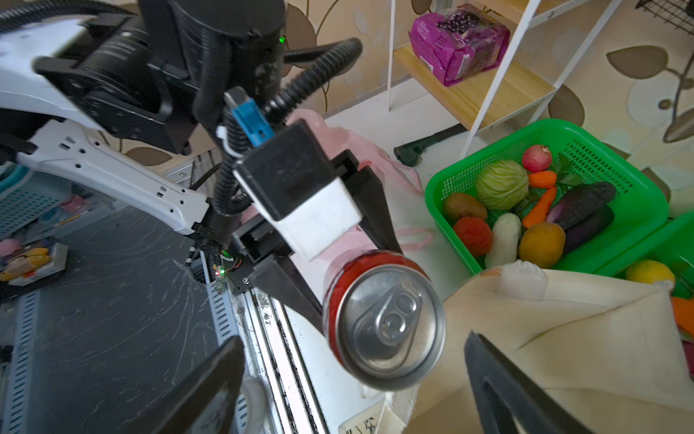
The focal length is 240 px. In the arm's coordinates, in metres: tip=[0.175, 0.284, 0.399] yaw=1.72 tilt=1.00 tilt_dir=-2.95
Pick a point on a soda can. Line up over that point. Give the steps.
Soda can: pixel (384, 320)
Going straight down, the gripper lands at: (356, 351)
Error right in the image ~ 0.013 m
Error up in the image ~ 0.012 m
Image right, in the arm's axes = (cos(yaw), sin(yaw)) = (cos(1.72), sin(1.72)) = (-0.149, 0.989)
Image up, in the arm's axes = (-sin(yaw), cos(yaw)) = (-0.989, -0.149)
Move = error right * image right + error up * image up = 0.013 * (-0.149, 0.989) + 0.012 * (-0.989, -0.149) = (-0.014, 0.011) m
Goal = tip + move = (0.175, 0.284) + (-0.014, 0.011) = (0.161, 0.295) m
Length of the move = sqrt((-0.014)**2 + 0.011**2) = 0.018 m
Lined up already (within 0.02 m)? 0.018 < 0.02, so yes
